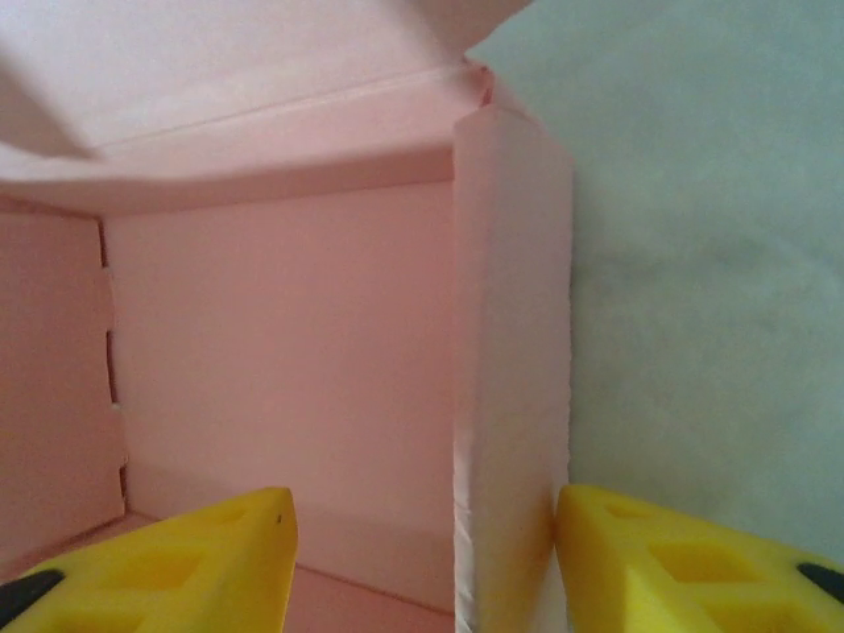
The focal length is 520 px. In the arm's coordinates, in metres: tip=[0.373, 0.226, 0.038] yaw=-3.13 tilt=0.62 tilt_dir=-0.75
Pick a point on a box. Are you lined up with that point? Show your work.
Box: at (297, 284)
Going straight down, the gripper lands at: (475, 470)
Error right in the image: about -0.049 m
Error up in the image: about 0.043 m
Image right, in the arm's axes = (cos(yaw), sin(yaw)) = (cos(-3.13), sin(-3.13)) = (-1.000, -0.012)
Image up, in the arm's axes = (-sin(yaw), cos(yaw)) = (0.012, -1.000)
Move = error right * image right + error up * image up = -0.049 * (-1.000, -0.012) + 0.043 * (0.012, -1.000) = (0.050, -0.042) m
Target = tip + move = (0.373, 0.226) + (0.050, -0.042) = (0.423, 0.184) m
Length of the move = sqrt(0.050^2 + (-0.042)^2) = 0.065 m
Lined up (within 0.02 m)? 0.065 >= 0.02, so no
